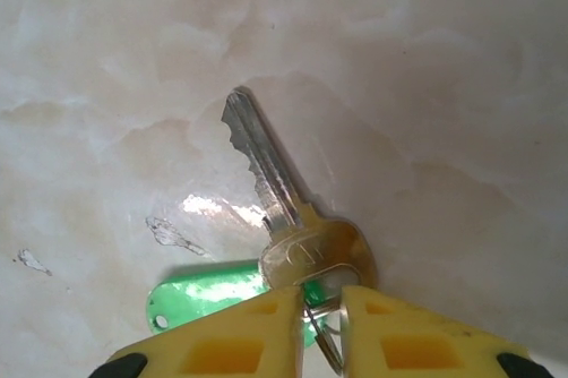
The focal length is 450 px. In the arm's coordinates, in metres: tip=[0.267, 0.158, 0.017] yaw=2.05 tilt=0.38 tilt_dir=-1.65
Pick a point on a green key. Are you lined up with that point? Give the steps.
Green key: at (276, 190)
Going straight down, the gripper lands at: (331, 292)
Offset right in the picture: about -0.014 m
Offset up in the picture: about 0.022 m
Picture right, in the arm's axes = (cos(yaw), sin(yaw)) = (cos(2.05), sin(2.05)) = (-0.461, 0.887)
Picture up, in the arm's axes = (-sin(yaw), cos(yaw)) = (-0.887, -0.461)
Move = offset right * picture right + offset up * picture up = -0.014 * (-0.461, 0.887) + 0.022 * (-0.887, -0.461) = (-0.013, -0.023) m
New position = tip + move = (0.267, 0.158) + (-0.013, -0.023) = (0.254, 0.135) m
Distance to move = sqrt((-0.013)^2 + (-0.023)^2) = 0.026 m
Lined up (within 0.02 m)? 0.026 >= 0.02, so no
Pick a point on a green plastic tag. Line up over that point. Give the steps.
Green plastic tag: at (201, 301)
Going straight down, the gripper lands at: (331, 292)
Offset right in the picture: about -0.035 m
Offset up in the picture: about -0.010 m
Picture right, in the arm's axes = (cos(yaw), sin(yaw)) = (cos(2.05), sin(2.05)) = (-0.461, 0.887)
Picture up, in the arm's axes = (-sin(yaw), cos(yaw)) = (-0.887, -0.461)
Move = offset right * picture right + offset up * picture up = -0.035 * (-0.461, 0.887) + (-0.010) * (-0.887, -0.461) = (0.025, -0.026) m
New position = tip + move = (0.267, 0.158) + (0.025, -0.026) = (0.292, 0.132) m
Distance to move = sqrt(0.025^2 + (-0.026)^2) = 0.036 m
Already lined up (within 0.02 m)? 0.036 >= 0.02, so no
